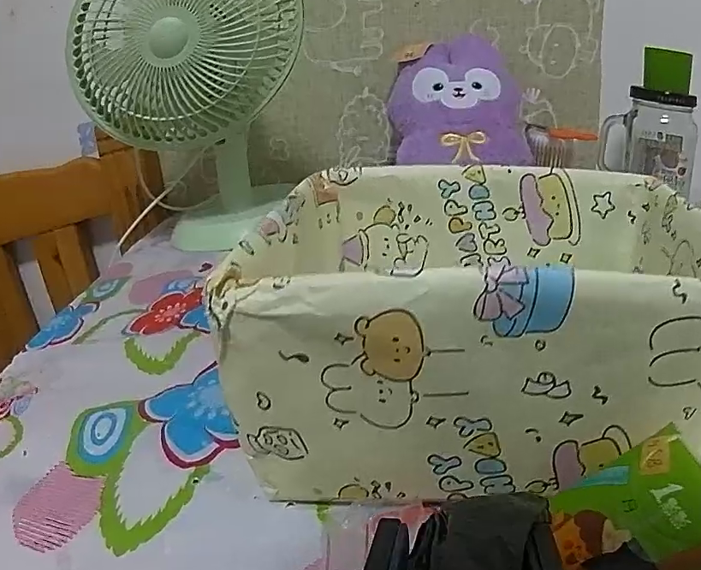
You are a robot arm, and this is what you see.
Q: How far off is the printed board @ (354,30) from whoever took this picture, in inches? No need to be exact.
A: 23 inches
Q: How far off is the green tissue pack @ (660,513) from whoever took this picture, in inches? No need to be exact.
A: 5 inches
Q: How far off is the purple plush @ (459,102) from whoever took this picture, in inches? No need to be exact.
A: 20 inches
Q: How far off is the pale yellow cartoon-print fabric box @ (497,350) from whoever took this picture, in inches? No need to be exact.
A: 6 inches
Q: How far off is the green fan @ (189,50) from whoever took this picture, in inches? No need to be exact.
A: 15 inches
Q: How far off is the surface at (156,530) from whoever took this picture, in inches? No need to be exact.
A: 8 inches
